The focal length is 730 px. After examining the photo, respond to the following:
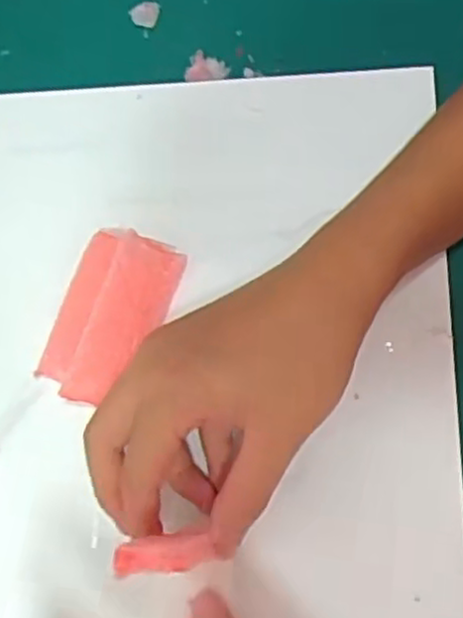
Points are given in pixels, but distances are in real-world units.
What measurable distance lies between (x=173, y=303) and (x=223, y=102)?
11.2cm

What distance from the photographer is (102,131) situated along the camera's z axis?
39.6 cm

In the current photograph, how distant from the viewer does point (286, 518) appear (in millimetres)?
321

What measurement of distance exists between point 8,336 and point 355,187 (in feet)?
0.62

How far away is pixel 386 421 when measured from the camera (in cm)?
33.2

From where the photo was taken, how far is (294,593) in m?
0.31

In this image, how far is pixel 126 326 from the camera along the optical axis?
35.2 cm

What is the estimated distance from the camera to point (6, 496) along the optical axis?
354mm

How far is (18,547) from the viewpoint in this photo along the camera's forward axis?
34.6 cm

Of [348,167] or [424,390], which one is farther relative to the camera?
[348,167]

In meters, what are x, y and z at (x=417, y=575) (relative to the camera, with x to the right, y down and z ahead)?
(0.083, 0.119, 0.313)

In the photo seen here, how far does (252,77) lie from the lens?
1.284 feet

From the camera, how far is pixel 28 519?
349 millimetres

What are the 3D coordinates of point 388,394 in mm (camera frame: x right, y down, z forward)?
(74, 40, 335)

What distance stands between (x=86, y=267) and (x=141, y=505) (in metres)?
0.13

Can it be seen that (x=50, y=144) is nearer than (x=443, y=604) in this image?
No

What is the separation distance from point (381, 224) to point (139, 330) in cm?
12.9

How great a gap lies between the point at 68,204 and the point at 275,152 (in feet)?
0.36

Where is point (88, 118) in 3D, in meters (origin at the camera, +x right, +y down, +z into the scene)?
(-0.073, -0.100, 0.399)

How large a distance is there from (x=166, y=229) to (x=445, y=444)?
0.18 metres

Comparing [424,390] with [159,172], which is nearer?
[424,390]
